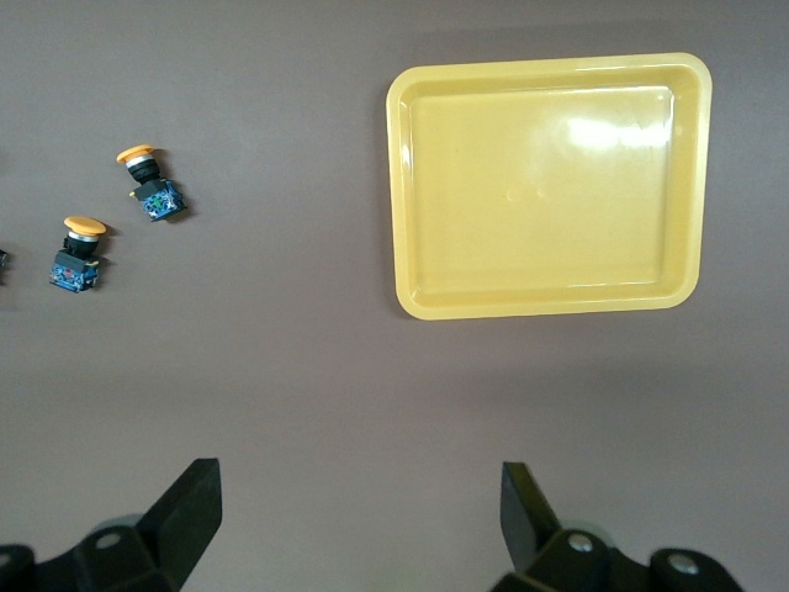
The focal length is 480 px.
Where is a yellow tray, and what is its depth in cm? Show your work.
Position in the image: (547, 185)
Opposite edges: (391, 194), (705, 179)
Size in the image = sqrt((705 - 391)**2 + (194 - 179)**2) = 314 px
Physical size ~ 33.6 cm
Depth = focal length * physical size / size in the image = 480 * 33.6 / 314 = 51.4 cm
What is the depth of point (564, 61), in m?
0.484
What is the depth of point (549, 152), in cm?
52.3
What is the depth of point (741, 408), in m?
0.578
